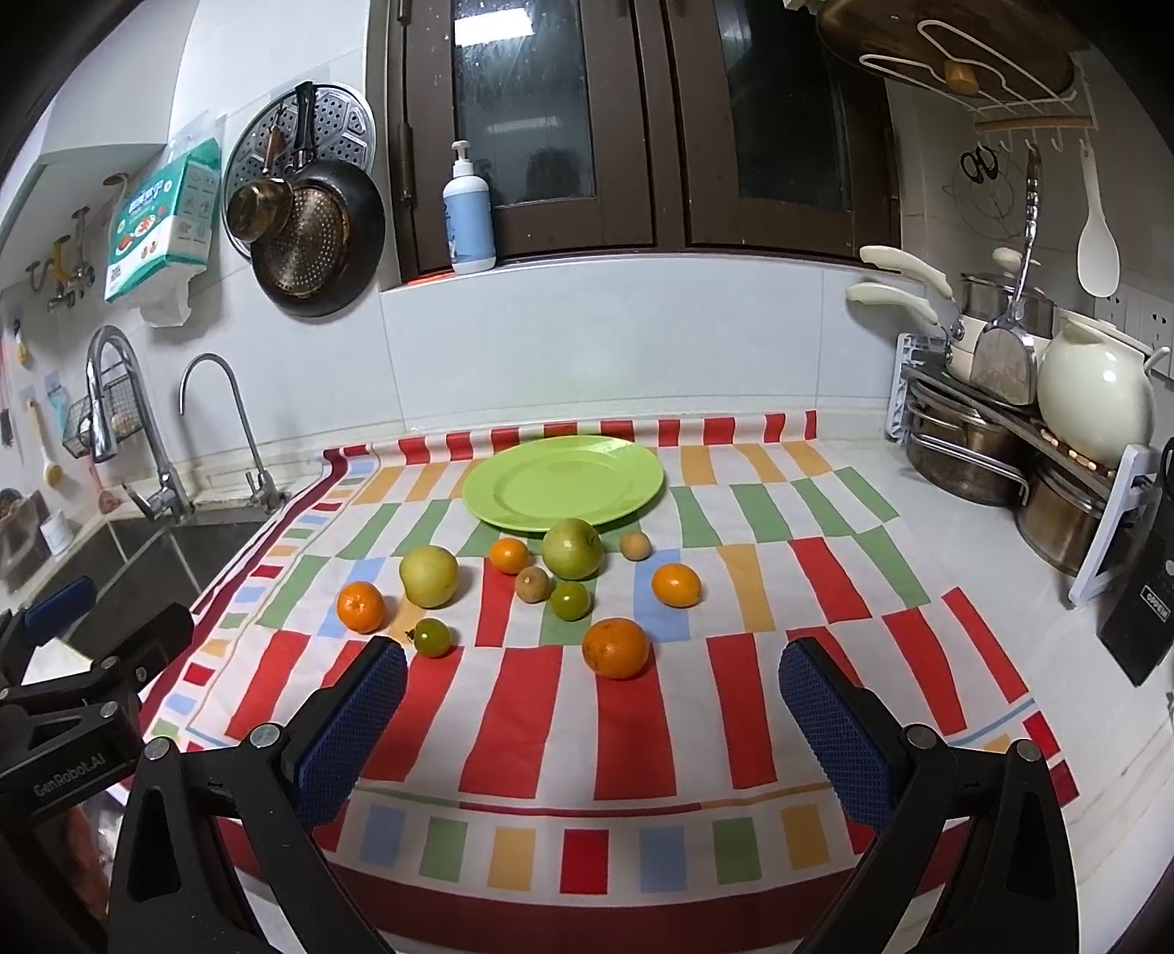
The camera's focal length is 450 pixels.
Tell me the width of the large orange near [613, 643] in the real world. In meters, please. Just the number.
0.041
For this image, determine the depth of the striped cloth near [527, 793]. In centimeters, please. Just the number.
20.7
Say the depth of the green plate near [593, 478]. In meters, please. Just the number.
0.511
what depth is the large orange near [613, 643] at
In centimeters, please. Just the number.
26.5
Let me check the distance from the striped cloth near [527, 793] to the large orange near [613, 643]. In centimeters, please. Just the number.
10.4
